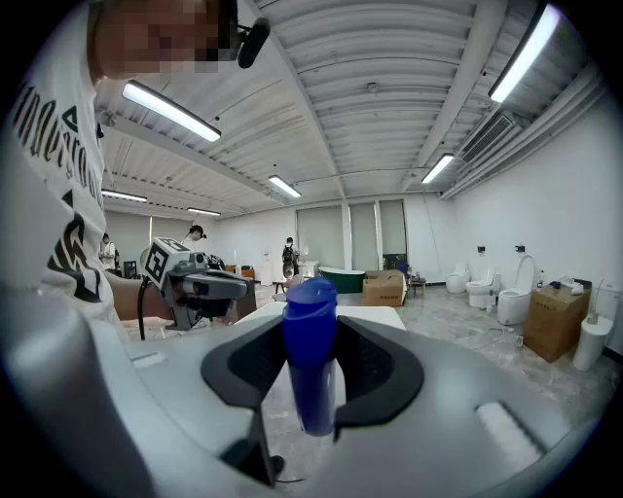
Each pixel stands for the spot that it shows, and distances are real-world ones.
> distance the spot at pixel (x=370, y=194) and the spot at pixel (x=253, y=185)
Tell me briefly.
That's roughly 3.17 meters.
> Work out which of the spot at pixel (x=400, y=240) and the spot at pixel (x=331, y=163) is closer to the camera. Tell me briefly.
The spot at pixel (x=331, y=163) is closest.
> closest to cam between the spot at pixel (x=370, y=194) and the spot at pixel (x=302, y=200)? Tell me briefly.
the spot at pixel (x=370, y=194)
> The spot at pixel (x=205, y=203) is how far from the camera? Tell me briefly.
4.03 meters from the camera.
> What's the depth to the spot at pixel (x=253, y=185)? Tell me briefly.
The depth is 3.25 meters.
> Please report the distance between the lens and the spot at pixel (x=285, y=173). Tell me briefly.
The depth is 3.09 meters.
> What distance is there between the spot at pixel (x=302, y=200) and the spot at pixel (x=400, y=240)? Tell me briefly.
I'd say 3.30 meters.
